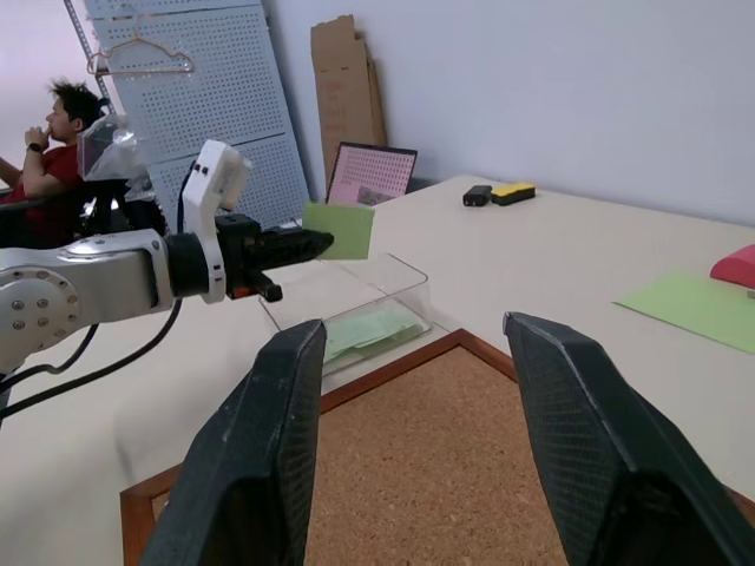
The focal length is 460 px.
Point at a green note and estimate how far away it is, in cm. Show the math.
Location: (349, 223)
Endpoints: (334, 258), (339, 206)
Size in the image = sqrt((339 - 334)**2 + (258 - 206)**2) = 52 px
Physical size ~ 5.1 cm
Distance = focal length * physical size / size in the image = 460 * 5.1 / 52 = 45.1 cm
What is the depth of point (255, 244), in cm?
37.0
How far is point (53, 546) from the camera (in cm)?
28.5
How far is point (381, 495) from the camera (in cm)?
27.8
